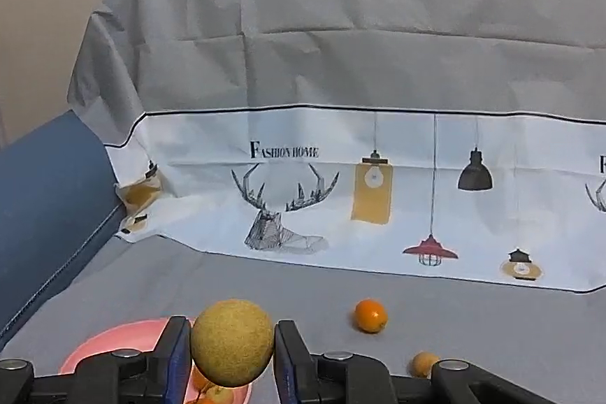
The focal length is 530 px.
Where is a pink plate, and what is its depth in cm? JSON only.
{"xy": [139, 335], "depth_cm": 57.9}
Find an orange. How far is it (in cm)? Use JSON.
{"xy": [372, 319], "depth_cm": 58.1}
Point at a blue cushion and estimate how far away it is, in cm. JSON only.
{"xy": [42, 205], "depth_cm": 66.9}
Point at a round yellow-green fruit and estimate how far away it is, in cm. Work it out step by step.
Location: (232, 332)
Endpoints: (231, 299), (231, 387)
Size in the image = 387 − 299 = 88 px
Actual size ≈ 2.4 cm
Distance = focal length × actual size ÷ size in the image = 530 × 2.4 ÷ 88 = 14.5 cm
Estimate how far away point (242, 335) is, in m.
0.133
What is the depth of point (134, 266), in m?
0.723
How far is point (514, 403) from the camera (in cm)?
7.5
